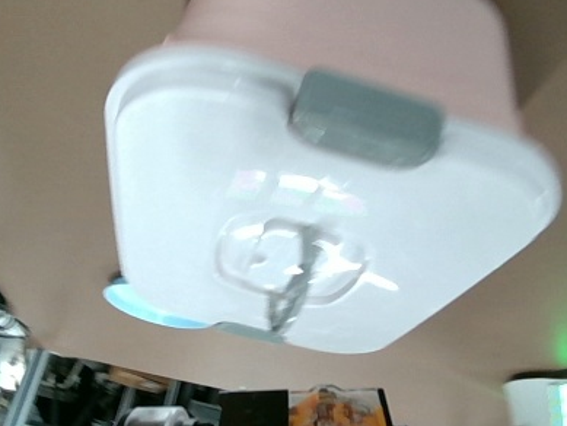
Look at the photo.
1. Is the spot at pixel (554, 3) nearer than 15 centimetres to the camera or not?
no
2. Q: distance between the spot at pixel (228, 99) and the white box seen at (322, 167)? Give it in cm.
about 5.9 centimetres
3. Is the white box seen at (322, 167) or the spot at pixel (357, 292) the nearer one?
the white box seen at (322, 167)
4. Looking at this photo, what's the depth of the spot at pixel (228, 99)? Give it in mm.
about 255 millimetres
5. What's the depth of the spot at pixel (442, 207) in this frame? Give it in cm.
about 29.3 centimetres
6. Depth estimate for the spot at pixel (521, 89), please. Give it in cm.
about 41.7 centimetres
